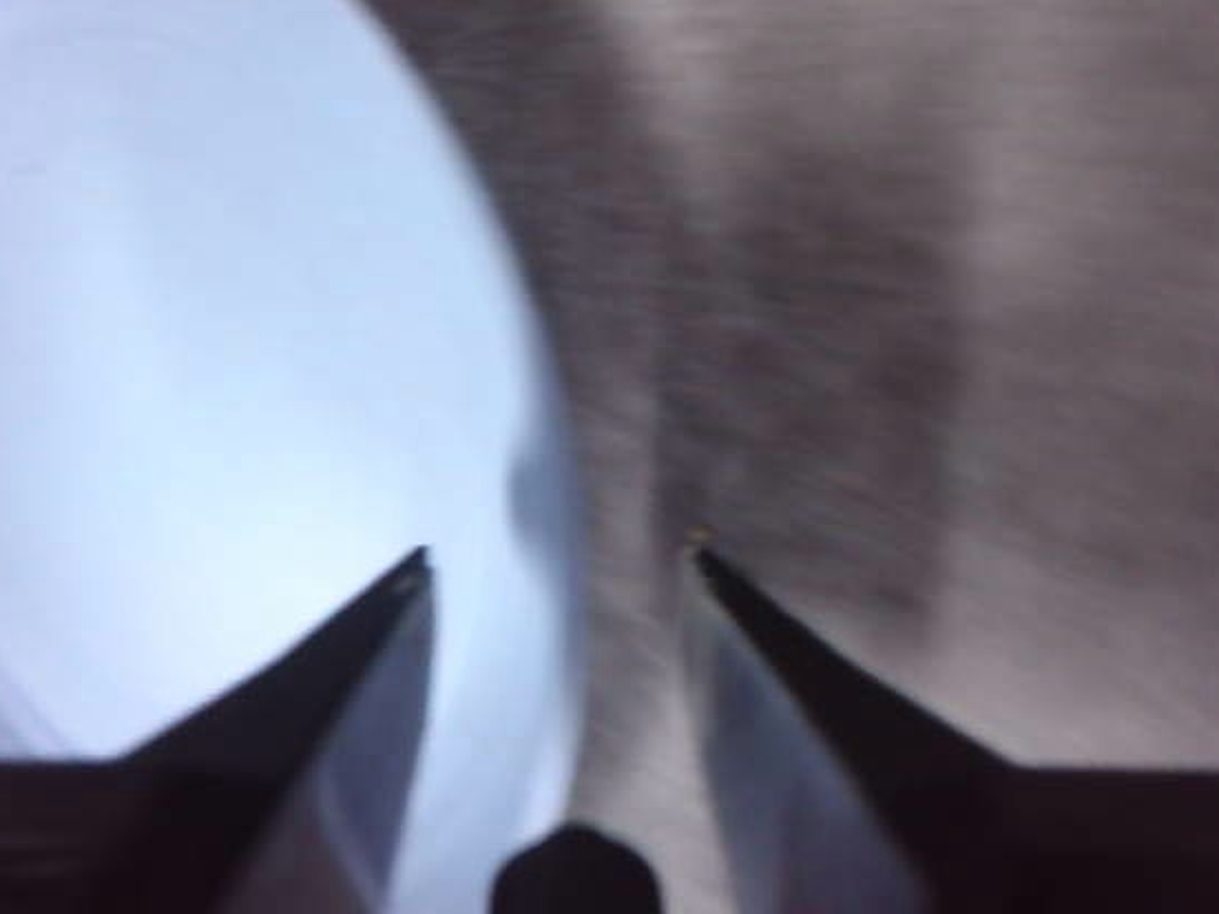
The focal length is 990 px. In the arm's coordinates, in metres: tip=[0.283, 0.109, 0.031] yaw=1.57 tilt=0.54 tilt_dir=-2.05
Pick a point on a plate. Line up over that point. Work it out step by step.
Plate: pixel (100, 337)
Going straight down, the gripper lands at: (640, 567)
Gap right in the picture ≈ -0.102 m
Gap up in the picture ≈ 0.028 m
Picture right, in the arm's axes = (cos(yaw), sin(yaw)) = (cos(1.57), sin(1.57)) = (0.001, 1.000)
Picture up, in the arm's axes = (-sin(yaw), cos(yaw)) = (-1.000, 0.001)
Move = gap right × picture right + gap up × picture up = -0.102 × (0.001, 1.000) + 0.028 × (-1.000, 0.001) = (-0.028, -0.102) m
Target = tip + move = (0.283, 0.109) + (-0.028, -0.102) = (0.255, 0.007) m
Length of the move = √((-0.028)² + (-0.102)²) = 0.106 m
Lined up before the move (within 0.02 m)? 0.106 ≥ 0.02, so no
